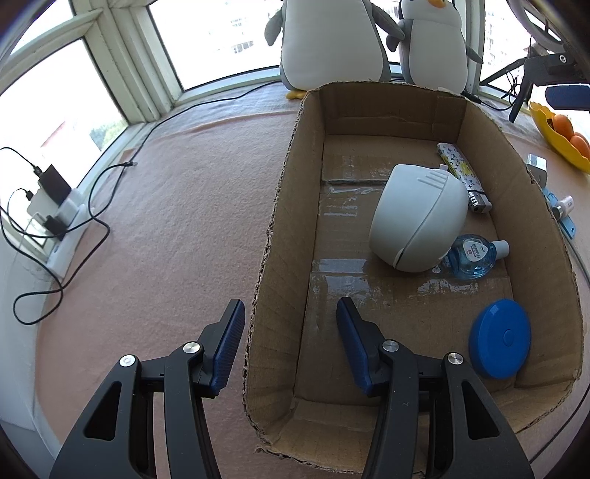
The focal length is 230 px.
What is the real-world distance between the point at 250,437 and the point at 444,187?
18.0 cm

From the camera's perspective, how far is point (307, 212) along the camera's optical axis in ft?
0.478

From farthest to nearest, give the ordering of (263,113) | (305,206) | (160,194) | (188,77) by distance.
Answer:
(188,77), (263,113), (160,194), (305,206)

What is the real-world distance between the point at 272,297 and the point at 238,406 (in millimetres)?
83

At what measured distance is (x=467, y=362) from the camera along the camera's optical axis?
2.23 inches

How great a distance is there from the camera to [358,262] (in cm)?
14.2

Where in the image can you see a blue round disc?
(502,343)

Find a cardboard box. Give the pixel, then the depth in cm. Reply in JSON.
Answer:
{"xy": [280, 206], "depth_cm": 10.5}

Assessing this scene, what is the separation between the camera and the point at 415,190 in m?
0.101

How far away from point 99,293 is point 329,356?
0.772 feet

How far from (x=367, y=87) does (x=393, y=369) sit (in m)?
0.226

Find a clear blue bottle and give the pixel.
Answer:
(474, 254)

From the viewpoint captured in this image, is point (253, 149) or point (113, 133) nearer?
point (253, 149)

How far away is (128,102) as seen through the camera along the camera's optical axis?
34.6 centimetres

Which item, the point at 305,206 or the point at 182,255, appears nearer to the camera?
the point at 305,206

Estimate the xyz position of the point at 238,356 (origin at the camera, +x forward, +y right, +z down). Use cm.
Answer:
(12.7, -3.3, 6.9)

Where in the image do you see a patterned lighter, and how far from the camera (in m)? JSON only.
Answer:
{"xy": [461, 173], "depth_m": 0.149}

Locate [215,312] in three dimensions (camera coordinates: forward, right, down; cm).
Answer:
(14.8, -5.2, 4.6)

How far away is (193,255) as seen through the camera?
0.177 m

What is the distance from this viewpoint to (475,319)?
104 mm

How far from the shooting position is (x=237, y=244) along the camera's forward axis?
6.86 inches
